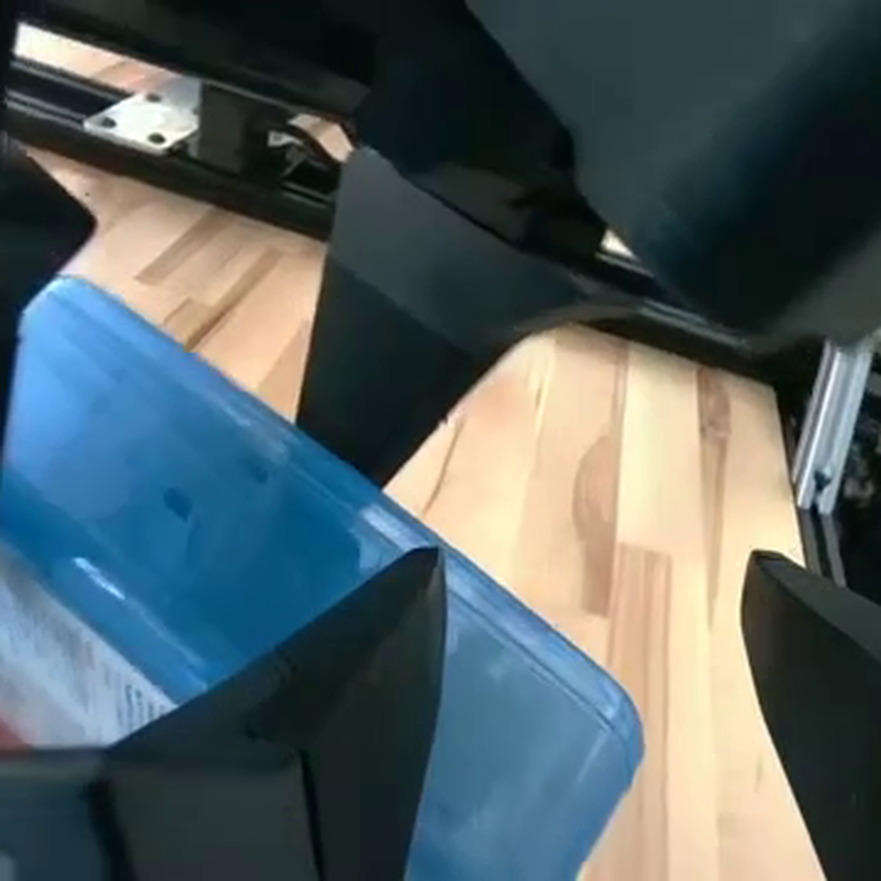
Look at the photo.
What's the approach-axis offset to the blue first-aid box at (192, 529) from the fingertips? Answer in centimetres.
Approximately 1.8 centimetres

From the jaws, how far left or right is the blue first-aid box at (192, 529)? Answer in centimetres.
Left by 6.3 centimetres

